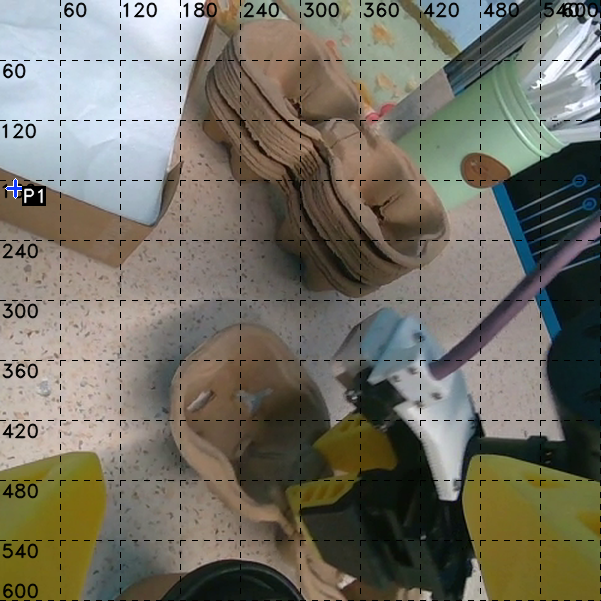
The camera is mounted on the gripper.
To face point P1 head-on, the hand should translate 0.139 metres left and 0.011 metres up.
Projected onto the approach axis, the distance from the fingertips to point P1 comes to 0.179 metres.
